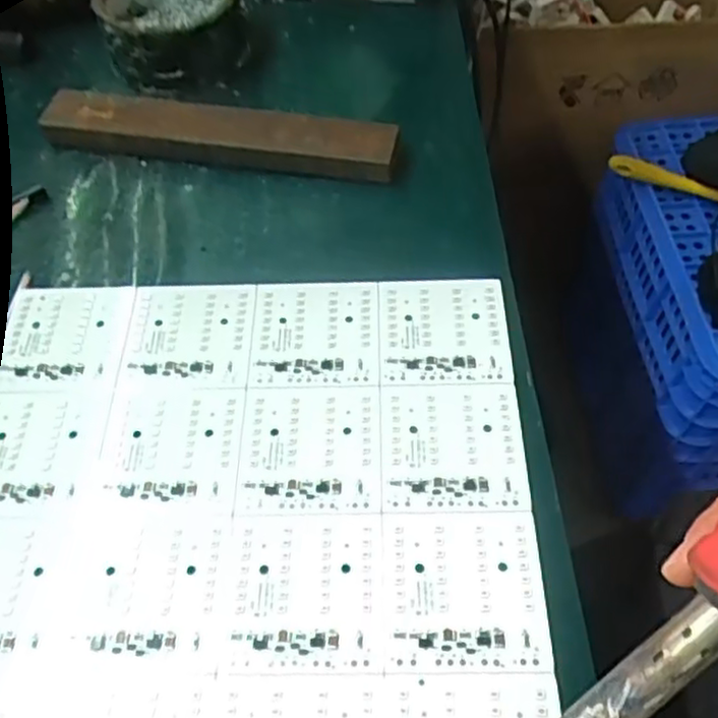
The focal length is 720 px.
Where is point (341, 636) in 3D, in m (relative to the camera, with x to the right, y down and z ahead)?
(-0.006, 0.096, 0.251)

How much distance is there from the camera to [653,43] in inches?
32.77

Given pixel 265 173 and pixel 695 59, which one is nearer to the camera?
pixel 265 173

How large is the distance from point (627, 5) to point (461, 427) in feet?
3.64

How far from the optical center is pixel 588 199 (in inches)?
39.11

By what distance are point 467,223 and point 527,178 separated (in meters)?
0.67

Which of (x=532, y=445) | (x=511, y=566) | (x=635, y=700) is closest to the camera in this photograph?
(x=635, y=700)

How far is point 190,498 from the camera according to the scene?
28.2 centimetres

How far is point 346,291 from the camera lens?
1.098ft

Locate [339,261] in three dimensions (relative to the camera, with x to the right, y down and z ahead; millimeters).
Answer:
(-9, -46, 343)

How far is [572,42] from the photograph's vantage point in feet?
2.66

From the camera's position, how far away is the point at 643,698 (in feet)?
0.62

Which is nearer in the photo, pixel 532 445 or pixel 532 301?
pixel 532 445

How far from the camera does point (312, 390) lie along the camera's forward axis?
30.7cm

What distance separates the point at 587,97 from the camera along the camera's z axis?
2.937 feet

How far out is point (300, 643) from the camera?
0.25 meters

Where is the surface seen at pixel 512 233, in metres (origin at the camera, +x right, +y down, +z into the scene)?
(0.214, -0.176, 1.011)

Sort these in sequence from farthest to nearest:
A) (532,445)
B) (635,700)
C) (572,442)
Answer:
1. (572,442)
2. (532,445)
3. (635,700)

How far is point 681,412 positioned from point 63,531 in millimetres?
693

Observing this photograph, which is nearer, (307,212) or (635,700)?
(635,700)

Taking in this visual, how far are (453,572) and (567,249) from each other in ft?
2.74

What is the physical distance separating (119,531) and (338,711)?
10.5 centimetres

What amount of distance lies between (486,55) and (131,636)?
2.428 feet
